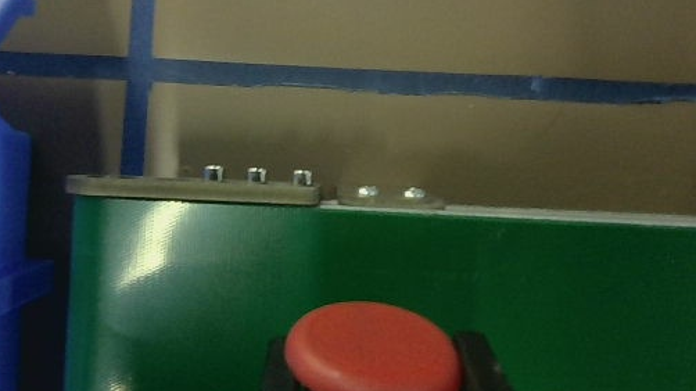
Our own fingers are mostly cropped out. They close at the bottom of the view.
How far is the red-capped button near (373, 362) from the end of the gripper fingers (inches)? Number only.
1.2
